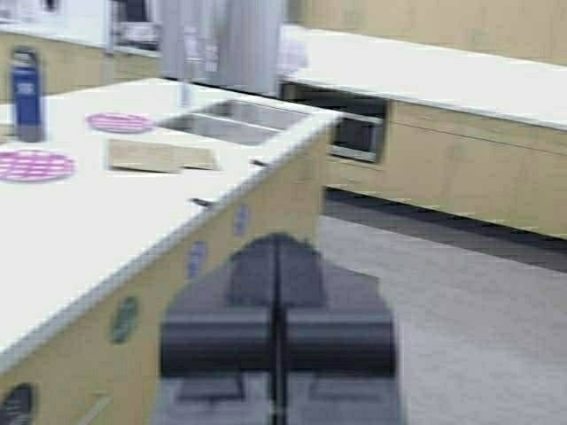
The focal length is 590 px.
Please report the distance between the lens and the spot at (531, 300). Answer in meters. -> 2.78m
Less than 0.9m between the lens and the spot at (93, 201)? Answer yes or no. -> no
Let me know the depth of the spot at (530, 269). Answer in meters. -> 3.10m
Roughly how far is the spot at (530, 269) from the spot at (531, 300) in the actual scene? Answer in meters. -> 0.37m
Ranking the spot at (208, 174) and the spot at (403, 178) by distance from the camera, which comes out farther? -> the spot at (403, 178)
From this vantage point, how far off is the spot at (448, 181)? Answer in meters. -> 3.42m
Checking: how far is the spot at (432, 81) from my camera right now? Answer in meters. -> 3.61m
